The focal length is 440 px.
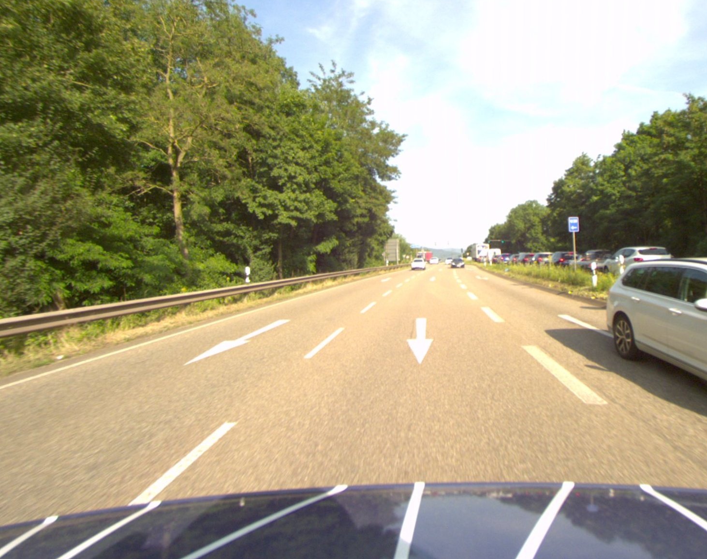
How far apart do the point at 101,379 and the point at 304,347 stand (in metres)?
3.21

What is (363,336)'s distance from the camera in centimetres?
984

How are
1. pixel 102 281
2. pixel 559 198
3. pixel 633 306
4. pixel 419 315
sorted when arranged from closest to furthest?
1. pixel 633 306
2. pixel 419 315
3. pixel 102 281
4. pixel 559 198

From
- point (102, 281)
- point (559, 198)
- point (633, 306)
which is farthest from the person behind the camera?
point (559, 198)

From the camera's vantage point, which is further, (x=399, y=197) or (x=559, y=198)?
(x=559, y=198)

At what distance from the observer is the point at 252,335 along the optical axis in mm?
10593

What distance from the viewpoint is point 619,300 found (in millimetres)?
6053

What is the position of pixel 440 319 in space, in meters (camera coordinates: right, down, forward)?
(2.45, 1.07, 11.68)

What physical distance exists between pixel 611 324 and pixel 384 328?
219 inches

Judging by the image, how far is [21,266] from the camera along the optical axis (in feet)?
35.1

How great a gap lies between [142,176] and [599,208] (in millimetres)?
51166

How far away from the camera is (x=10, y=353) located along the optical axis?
8.30 metres

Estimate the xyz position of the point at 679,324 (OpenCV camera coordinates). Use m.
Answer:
(3.70, 0.52, 4.47)

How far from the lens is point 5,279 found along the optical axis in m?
10.4

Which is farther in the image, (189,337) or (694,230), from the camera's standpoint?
(694,230)

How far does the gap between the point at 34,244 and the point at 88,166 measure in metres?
3.23

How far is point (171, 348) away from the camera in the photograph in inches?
376

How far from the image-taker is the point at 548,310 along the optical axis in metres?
12.4

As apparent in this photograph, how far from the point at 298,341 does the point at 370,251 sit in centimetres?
4771

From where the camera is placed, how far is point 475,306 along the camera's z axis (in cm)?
1413

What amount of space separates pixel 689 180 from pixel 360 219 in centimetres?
2753

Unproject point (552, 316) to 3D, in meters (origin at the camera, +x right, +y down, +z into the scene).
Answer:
(5.41, 1.02, 11.19)

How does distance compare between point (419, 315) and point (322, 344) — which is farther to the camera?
point (419, 315)
